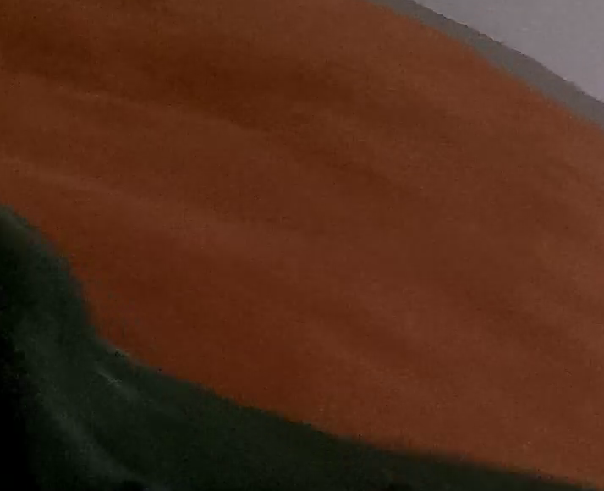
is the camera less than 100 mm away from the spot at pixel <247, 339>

no

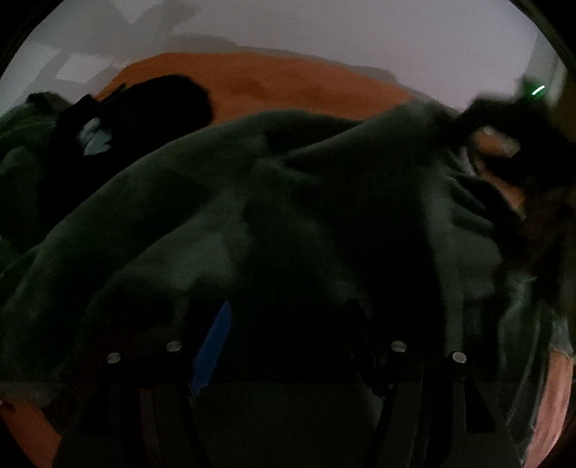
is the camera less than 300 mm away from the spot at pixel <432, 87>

no

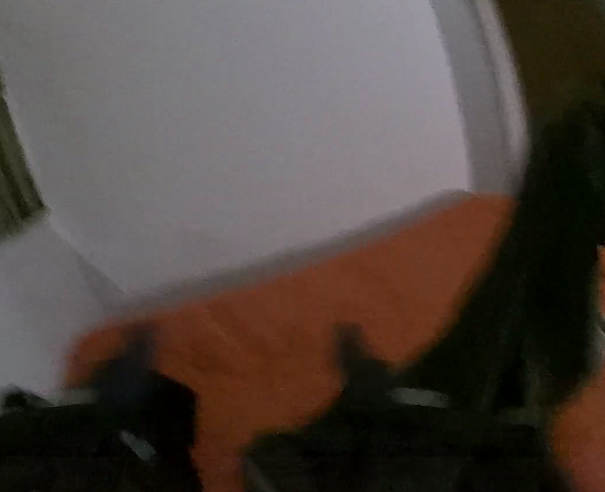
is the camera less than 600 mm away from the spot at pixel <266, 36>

no

